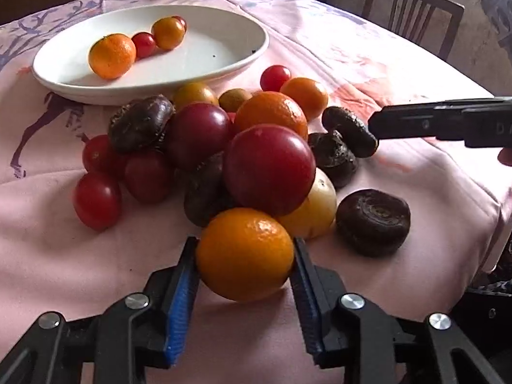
Operator: If you cropped inward from the left edge of this photo, which would be cut off first, the orange at column 243, row 250 or the dark wrinkled fruit at column 372, row 220?
Robot: the orange
Operator: Swiping on a touchscreen showing this image from the orange at column 243, row 250 straight over to the dark wrinkled fruit at column 372, row 220, would the swipe go left or right?
Robot: right
